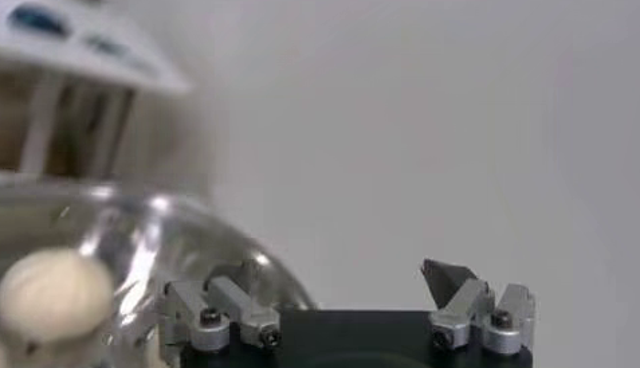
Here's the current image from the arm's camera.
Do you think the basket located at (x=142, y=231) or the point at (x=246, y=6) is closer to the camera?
Pretty sure it's the basket located at (x=142, y=231).
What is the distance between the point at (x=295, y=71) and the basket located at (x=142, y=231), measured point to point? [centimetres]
It comes to 38.4 centimetres.
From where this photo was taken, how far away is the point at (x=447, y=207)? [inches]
Depth: 18.2 inches.
